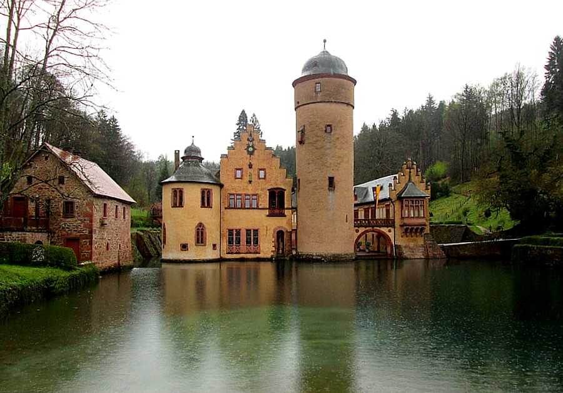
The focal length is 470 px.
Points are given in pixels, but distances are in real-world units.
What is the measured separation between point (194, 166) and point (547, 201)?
1000 inches

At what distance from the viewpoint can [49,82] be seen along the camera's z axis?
15.4 meters

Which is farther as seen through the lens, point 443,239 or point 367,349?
point 443,239

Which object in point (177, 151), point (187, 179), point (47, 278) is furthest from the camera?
point (177, 151)

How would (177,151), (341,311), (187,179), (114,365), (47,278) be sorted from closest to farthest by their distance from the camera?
(114,365) < (341,311) < (47,278) < (187,179) < (177,151)

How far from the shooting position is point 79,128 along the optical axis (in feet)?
63.9

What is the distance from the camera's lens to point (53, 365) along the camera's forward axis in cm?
881

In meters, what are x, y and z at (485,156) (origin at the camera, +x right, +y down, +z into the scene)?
(22.89, -4.45, 52.53)

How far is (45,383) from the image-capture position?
25.8ft

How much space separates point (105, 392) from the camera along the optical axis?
24.7ft

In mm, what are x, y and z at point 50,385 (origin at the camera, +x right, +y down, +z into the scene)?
(-3827, 3131, 7781)

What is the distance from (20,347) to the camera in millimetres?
10047

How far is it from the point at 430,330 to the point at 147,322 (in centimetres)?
730

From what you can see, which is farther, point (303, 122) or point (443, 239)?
point (443, 239)

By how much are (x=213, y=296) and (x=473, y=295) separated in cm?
952

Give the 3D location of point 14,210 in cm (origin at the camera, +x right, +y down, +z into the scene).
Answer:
(-1342, 71, 2352)

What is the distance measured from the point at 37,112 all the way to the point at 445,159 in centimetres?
5677

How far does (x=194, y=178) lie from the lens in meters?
33.2

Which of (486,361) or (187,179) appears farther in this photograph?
(187,179)

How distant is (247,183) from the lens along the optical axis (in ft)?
114

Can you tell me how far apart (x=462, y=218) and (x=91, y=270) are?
34827 millimetres

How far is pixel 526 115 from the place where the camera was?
53625mm

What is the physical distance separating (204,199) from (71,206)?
36.3 feet
